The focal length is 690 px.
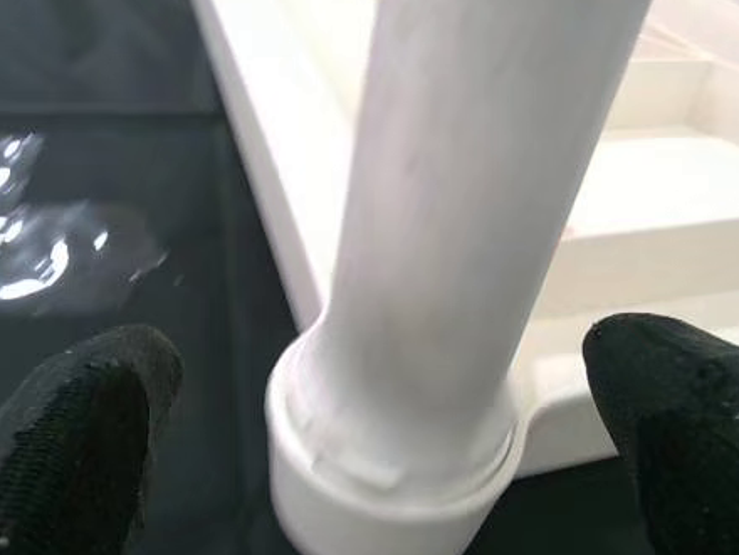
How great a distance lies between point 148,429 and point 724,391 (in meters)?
0.07

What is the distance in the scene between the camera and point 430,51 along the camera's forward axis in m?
0.09

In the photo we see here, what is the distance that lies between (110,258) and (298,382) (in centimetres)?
12.4

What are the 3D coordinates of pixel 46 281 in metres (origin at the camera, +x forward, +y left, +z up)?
(0.226, 0.110, -0.002)

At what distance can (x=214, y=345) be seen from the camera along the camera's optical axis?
21.5 cm

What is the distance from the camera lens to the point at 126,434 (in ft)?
0.26

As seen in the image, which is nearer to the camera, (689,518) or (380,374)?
(689,518)

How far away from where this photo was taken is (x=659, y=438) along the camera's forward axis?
8.1 cm

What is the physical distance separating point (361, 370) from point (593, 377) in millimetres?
43

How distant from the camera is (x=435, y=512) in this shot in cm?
13.7

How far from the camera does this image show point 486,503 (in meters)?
0.14

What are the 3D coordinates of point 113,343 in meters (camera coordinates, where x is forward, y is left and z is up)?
(0.087, 0.033, -0.009)

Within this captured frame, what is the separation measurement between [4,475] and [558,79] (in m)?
0.08

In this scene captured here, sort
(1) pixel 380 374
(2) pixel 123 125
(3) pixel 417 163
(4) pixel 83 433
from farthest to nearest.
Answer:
(2) pixel 123 125, (1) pixel 380 374, (3) pixel 417 163, (4) pixel 83 433

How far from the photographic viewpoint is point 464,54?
0.286 ft

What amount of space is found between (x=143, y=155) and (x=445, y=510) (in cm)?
21.0

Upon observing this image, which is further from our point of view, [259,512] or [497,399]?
[259,512]

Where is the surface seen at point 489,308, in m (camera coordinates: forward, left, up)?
(0.111, -0.019, -0.005)

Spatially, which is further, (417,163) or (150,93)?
(150,93)

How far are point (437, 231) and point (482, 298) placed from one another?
0.050ft

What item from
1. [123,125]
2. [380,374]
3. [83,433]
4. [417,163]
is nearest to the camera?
[83,433]

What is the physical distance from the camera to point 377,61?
0.317 feet

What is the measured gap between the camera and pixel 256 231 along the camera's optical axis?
25.8cm
